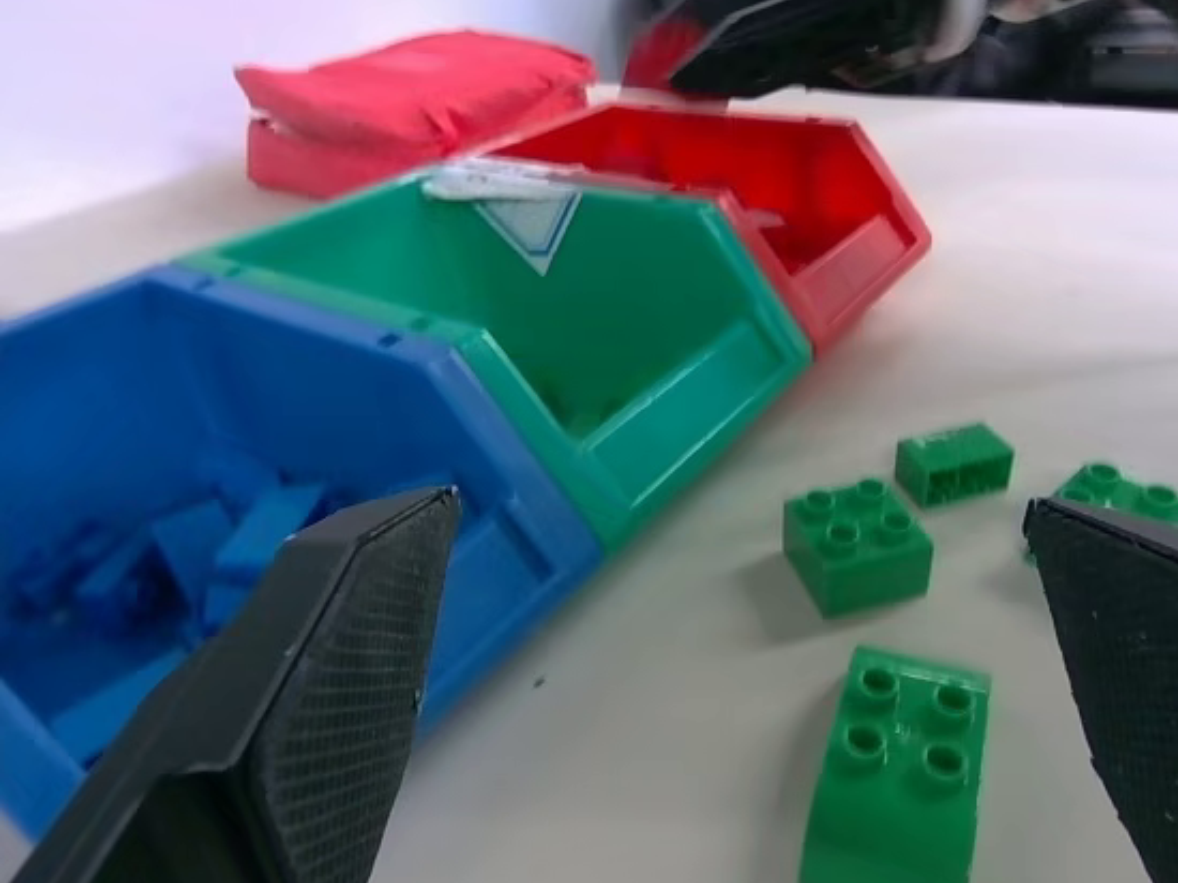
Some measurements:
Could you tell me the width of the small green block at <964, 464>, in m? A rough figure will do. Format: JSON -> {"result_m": 0.02}
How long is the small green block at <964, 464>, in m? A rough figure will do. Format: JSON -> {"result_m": 0.04}
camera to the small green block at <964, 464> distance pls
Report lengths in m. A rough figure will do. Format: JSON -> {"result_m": 0.26}
